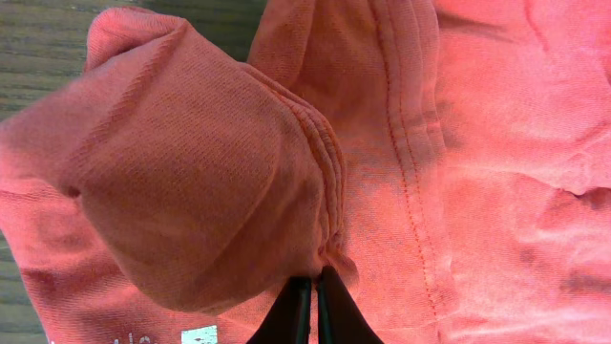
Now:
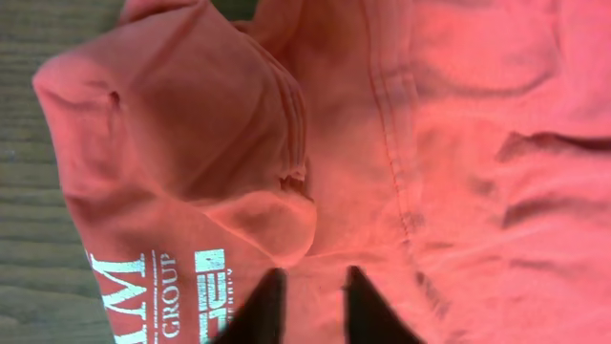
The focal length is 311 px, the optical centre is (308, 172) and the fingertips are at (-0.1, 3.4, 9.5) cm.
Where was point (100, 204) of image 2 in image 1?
[66, 277]
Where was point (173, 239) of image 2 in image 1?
[156, 317]
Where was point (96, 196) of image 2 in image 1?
[62, 267]
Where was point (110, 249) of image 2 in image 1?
[76, 335]
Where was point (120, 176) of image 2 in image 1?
[93, 244]
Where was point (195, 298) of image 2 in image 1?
out of view
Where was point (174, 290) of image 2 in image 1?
out of view
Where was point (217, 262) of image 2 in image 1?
[208, 342]
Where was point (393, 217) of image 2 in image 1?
[419, 293]
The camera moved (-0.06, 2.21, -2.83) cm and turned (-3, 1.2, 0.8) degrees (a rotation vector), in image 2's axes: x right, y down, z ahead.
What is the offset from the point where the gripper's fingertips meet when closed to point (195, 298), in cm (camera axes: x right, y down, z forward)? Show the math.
In image 1: out of view, so can't triangulate
Depth by eye ≈ 15.0 cm
Right of the camera = (x − centre x) × depth / focal length = (195 − 308) × 15.0 / 311 = -5.5 cm
Down from the camera = (y − centre y) × depth / focal length = (298 − 172) × 15.0 / 311 = 6.1 cm
Offset = (right, down, depth) − fingertips = (-5.5, 6.1, 15.0) − (-0.1, 3.4, 9.5) = (-5.4, 2.7, 5.5) cm
Would the fingertips close on that exact spot? no
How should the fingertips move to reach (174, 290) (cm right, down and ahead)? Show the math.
In image 1: out of view, so can't triangulate
Depth by eye ≈ 14.5 cm
Right of the camera = (x − centre x) × depth / focal length = (174 − 308) × 14.5 / 311 = -6.2 cm
Down from the camera = (y − centre y) × depth / focal length = (290 − 172) × 14.5 / 311 = 5.5 cm
Offset = (right, down, depth) − fingertips = (-6.2, 5.5, 14.5) − (-0.1, 3.4, 9.5) = (-6.1, 2.1, 5.0) cm
Would the fingertips close on that exact spot? no
